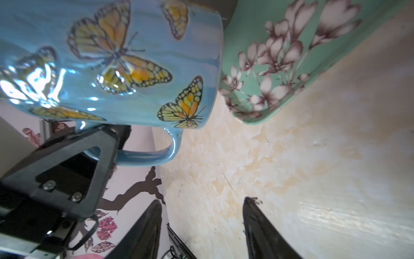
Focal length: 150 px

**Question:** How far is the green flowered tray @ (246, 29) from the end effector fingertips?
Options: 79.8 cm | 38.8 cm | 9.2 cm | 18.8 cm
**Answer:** 18.8 cm

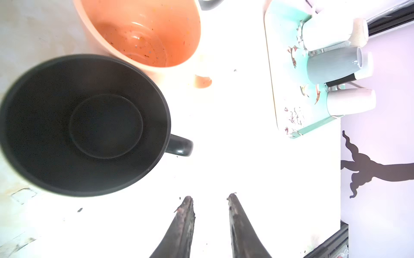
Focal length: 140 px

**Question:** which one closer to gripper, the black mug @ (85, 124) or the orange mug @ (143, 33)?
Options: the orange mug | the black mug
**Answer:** the black mug

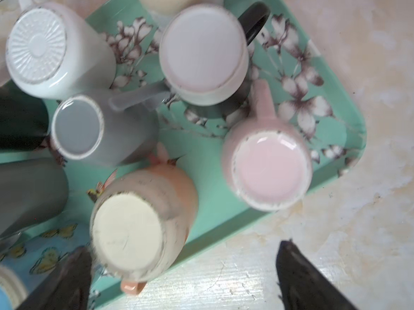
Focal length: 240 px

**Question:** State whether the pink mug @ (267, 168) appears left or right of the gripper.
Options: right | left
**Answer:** right

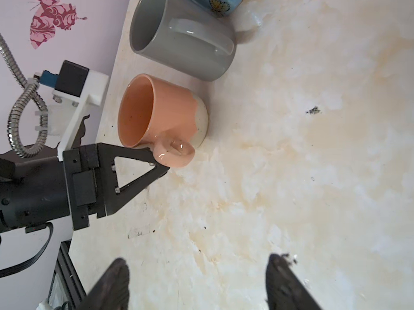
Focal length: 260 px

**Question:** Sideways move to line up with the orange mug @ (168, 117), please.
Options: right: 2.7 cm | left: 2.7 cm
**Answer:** left: 2.7 cm

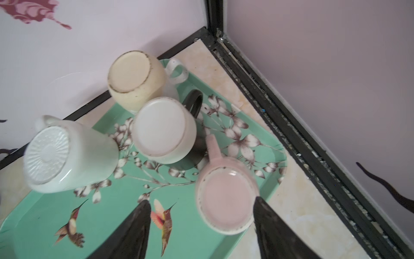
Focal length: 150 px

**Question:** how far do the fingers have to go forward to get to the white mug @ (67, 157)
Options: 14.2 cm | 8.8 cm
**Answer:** 8.8 cm

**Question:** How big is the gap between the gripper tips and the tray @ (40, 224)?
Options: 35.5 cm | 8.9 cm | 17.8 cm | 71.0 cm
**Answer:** 35.5 cm

